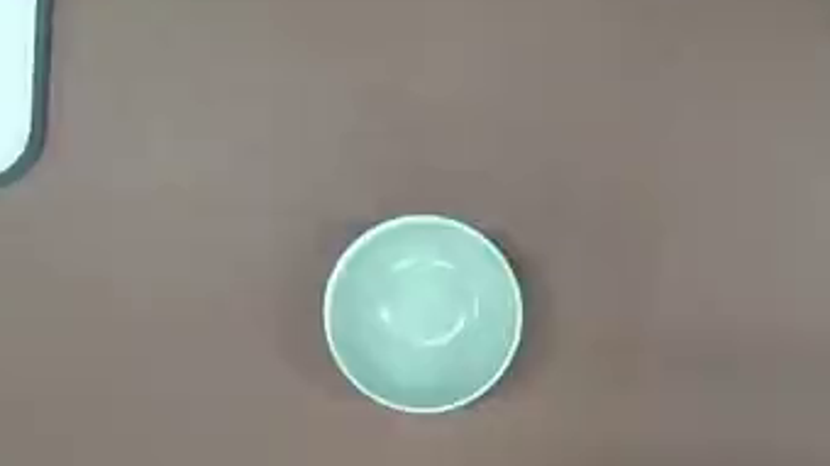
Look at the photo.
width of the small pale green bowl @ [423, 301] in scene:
5 inches
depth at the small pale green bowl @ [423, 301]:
24 inches
